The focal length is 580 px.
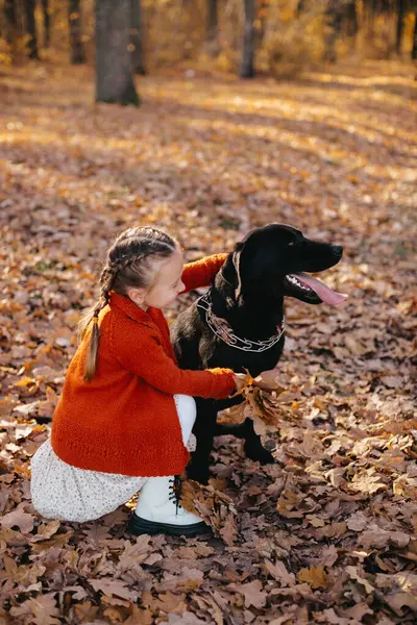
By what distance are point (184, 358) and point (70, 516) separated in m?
1.15

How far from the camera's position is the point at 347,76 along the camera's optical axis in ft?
88.4

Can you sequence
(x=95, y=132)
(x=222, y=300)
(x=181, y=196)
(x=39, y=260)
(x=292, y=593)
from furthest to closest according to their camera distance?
(x=95, y=132), (x=181, y=196), (x=39, y=260), (x=222, y=300), (x=292, y=593)

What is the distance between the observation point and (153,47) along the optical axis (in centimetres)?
2695

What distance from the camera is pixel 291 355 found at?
531 centimetres

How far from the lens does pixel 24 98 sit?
16578mm

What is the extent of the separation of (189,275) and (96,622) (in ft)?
6.43

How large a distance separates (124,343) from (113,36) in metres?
12.6

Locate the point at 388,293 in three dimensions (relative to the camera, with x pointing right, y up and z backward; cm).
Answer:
(197, 21, -636)

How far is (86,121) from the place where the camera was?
41.7 ft

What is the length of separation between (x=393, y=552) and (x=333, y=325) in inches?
121

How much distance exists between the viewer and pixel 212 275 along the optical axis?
369cm

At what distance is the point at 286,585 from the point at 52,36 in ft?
120

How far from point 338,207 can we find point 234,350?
6218mm

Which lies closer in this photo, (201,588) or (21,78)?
(201,588)

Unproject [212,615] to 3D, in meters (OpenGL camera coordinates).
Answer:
(0.02, -1.41, -2.70)

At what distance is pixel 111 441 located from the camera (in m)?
2.95

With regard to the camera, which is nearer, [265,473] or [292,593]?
[292,593]

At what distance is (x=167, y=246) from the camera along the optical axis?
2928 mm

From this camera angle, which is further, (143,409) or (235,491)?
(235,491)

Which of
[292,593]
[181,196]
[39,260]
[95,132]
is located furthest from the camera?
[95,132]

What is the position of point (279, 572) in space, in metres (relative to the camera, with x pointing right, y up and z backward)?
(0.36, -1.30, -2.90)

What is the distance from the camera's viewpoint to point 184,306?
19.6ft
